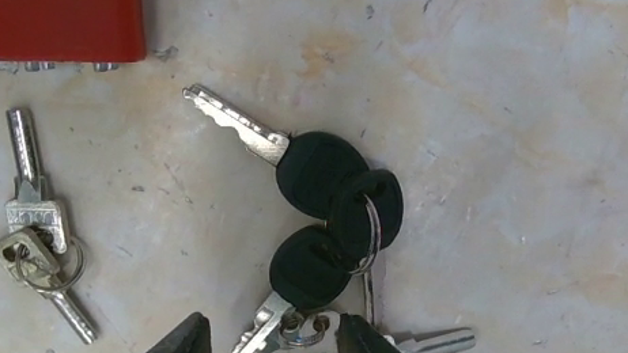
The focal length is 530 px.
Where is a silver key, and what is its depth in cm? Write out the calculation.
Location: (261, 140)
Edge pixels: (183, 90), (284, 153)
Size in pixels = sqrt((284 - 183)^2 + (153 - 90)^2) = 119 px
True size: about 3.1 cm
Depth = focal length * true size / size in pixels = 530 * 3.1 / 119 = 13.8 cm
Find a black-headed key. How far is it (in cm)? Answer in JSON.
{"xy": [307, 276], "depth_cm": 15.3}
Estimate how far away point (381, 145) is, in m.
0.146
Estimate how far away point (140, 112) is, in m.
0.143
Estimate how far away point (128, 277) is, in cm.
16.1
